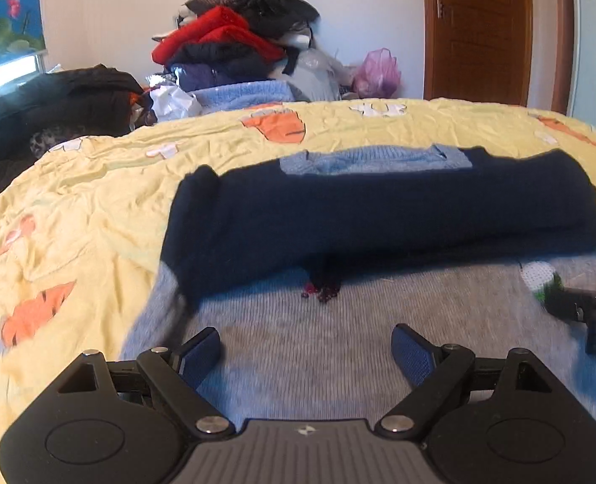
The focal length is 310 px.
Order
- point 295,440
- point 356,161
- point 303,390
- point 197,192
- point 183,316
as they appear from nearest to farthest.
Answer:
1. point 295,440
2. point 303,390
3. point 183,316
4. point 197,192
5. point 356,161

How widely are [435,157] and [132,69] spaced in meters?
2.65

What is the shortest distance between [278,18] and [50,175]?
1637mm

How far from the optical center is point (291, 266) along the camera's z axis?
18.2 cm

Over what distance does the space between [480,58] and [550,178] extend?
89.27 inches

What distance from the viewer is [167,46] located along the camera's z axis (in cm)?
138.4

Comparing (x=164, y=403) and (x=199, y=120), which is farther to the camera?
(x=199, y=120)

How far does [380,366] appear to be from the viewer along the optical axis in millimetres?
132

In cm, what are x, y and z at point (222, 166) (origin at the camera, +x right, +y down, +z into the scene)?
(-8.5, -8.5, 33.9)

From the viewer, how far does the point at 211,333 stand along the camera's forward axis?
13.4 cm

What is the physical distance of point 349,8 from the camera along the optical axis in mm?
1703

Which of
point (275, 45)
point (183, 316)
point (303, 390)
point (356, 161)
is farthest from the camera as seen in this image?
point (275, 45)

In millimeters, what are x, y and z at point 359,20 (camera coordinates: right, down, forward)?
(413, -1536, 1750)

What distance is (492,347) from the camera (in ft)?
0.43

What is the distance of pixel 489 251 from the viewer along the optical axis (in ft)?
0.59

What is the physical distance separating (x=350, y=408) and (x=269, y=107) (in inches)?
21.17

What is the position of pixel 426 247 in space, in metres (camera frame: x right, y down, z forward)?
(0.078, 0.003, 0.181)

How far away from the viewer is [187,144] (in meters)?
0.38

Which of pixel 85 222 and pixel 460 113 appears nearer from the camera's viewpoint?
pixel 85 222

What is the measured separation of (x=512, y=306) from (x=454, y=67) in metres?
2.35

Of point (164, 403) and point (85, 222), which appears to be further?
point (85, 222)

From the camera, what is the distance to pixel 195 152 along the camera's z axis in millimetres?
370

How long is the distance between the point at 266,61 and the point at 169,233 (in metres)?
1.60
